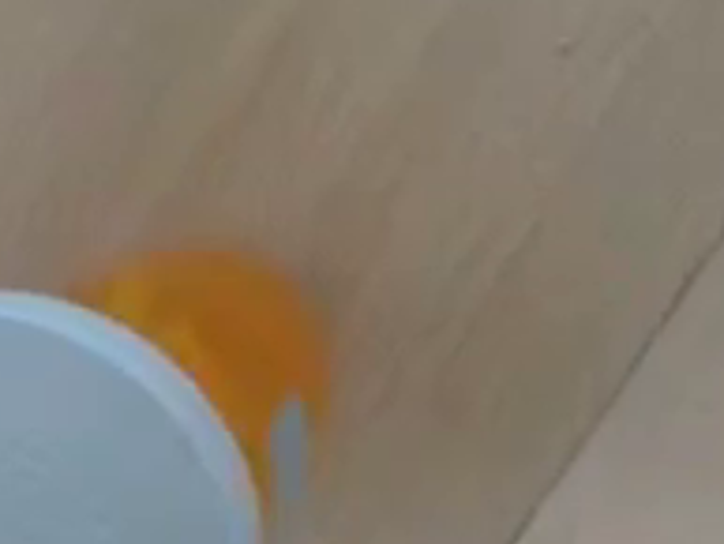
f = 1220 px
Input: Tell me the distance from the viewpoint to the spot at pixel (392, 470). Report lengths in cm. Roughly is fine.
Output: 17 centimeters
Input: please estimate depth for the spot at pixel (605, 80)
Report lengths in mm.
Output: 164 millimeters
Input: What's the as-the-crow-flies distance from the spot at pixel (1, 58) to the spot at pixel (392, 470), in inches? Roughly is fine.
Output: 3 inches
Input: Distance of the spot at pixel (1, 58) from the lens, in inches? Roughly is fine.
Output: 6 inches
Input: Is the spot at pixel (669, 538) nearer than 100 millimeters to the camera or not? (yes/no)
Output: No
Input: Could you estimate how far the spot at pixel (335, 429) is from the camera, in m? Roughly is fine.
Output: 0.17 meters
